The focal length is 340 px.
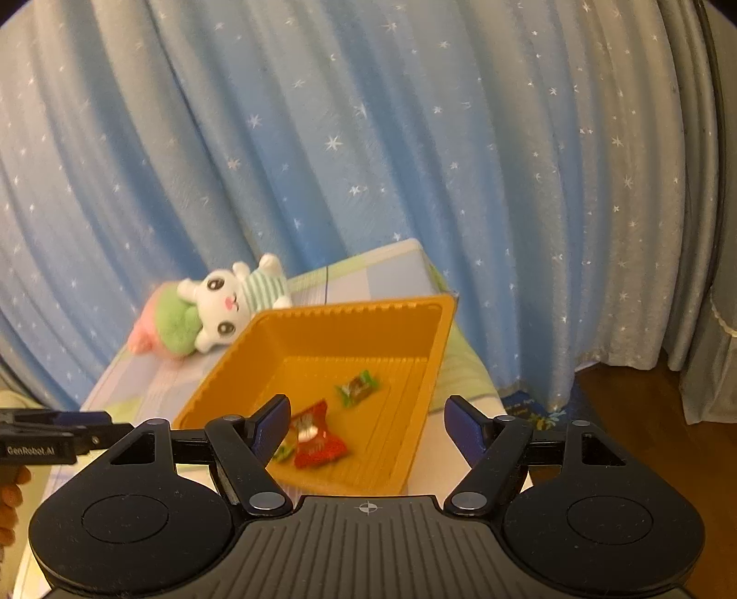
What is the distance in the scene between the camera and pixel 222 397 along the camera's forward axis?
1.254 ft

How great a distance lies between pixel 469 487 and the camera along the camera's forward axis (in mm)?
62

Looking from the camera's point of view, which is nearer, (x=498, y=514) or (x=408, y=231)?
(x=498, y=514)

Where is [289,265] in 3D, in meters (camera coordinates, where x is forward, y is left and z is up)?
(0.751, 0.174, 0.120)

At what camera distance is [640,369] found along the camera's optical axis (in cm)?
98.5

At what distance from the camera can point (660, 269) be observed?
2.427 feet

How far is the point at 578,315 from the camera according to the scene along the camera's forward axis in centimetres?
93.4

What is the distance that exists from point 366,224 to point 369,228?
1.1 centimetres

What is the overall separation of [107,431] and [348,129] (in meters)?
0.593

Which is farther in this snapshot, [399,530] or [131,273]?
[131,273]

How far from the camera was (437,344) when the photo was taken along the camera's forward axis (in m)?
0.290

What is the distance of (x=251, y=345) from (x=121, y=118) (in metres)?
0.662

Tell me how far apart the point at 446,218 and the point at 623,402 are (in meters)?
0.897

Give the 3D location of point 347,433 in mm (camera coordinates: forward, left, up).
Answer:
(332, 20, -114)

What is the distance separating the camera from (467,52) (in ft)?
1.693

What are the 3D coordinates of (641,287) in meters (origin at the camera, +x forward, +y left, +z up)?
(0.825, -0.856, 0.101)

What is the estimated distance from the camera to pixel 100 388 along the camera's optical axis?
2.071 ft

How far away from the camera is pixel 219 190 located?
0.625m

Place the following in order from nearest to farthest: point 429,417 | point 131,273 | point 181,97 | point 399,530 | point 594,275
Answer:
point 399,530 < point 429,417 < point 181,97 < point 131,273 < point 594,275

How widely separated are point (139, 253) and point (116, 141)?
0.947ft

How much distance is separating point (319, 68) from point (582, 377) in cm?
125.0

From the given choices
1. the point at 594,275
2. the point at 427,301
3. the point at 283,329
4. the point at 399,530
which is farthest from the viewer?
the point at 594,275

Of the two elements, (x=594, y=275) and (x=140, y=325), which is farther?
(x=594, y=275)
